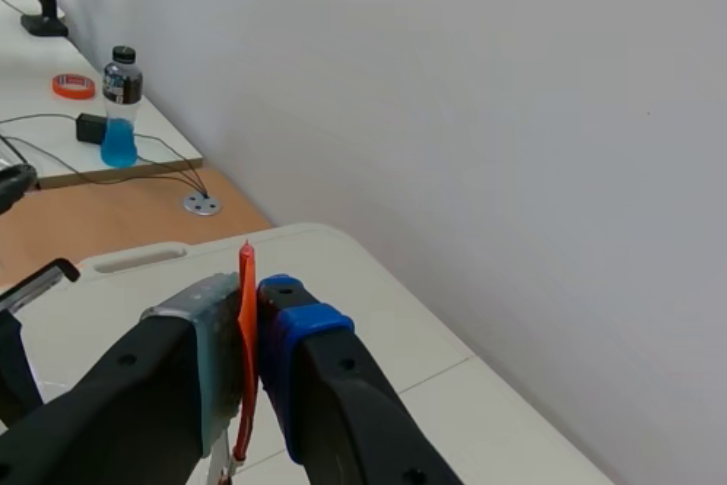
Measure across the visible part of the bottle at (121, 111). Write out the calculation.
Physical span: about 22.4 cm
Opposite edges: (120, 165), (124, 47)
Apparent span = sqrt((124 - 120)^2 + (165 - 47)^2) = 118 px
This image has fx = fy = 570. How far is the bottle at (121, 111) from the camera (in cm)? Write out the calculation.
Depth = focal length * physical span / apparent span = 570 * 22.4 / 118 = 108.2 cm
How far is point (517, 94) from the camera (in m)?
0.666
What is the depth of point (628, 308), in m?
0.628
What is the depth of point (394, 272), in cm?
89.2
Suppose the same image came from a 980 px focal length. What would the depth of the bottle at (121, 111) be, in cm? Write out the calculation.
Depth = focal length * physical span / apparent span = 980 * 22.4 / 118 = 186.0 cm
